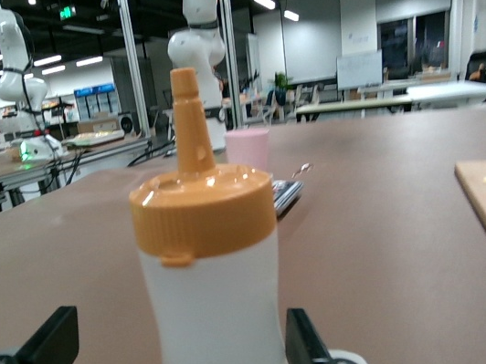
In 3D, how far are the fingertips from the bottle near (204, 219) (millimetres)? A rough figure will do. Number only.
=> 72
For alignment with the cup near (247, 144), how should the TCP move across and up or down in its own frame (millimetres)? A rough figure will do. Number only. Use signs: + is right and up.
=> 77, 80
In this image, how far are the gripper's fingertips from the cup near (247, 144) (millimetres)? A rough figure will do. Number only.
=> 428
